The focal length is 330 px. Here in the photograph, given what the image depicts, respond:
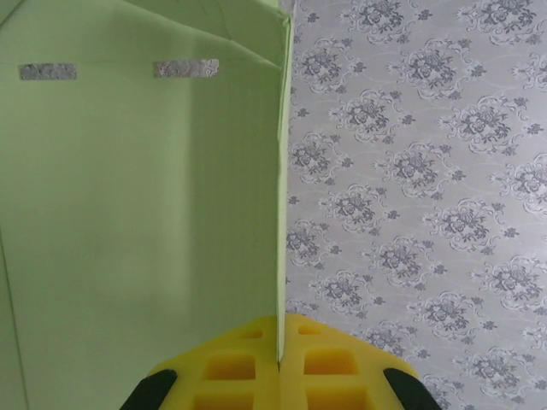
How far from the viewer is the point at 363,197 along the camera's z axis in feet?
1.392

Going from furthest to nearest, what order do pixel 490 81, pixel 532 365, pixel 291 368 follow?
pixel 532 365, pixel 490 81, pixel 291 368

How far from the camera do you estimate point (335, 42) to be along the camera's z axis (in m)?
0.407

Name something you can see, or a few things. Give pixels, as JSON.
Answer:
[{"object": "paper box", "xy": [136, 213]}]

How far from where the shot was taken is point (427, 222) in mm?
405

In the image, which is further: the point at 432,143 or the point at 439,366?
the point at 439,366

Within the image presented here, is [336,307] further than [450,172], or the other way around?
[336,307]

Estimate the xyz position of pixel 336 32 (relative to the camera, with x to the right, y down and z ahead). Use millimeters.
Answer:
(75, -211, 405)

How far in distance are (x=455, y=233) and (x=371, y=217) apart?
9.9 cm

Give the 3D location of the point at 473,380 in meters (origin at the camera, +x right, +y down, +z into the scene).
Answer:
(0.250, 0.221, 0.416)

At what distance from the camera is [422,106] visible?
1.273ft

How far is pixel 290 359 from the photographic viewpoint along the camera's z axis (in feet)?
0.220

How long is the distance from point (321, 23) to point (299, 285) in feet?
1.123

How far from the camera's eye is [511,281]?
1.270 ft

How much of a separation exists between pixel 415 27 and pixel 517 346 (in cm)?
39.5

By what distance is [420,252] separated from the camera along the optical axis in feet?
1.355

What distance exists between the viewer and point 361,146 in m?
0.415

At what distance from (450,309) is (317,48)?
14.40 inches
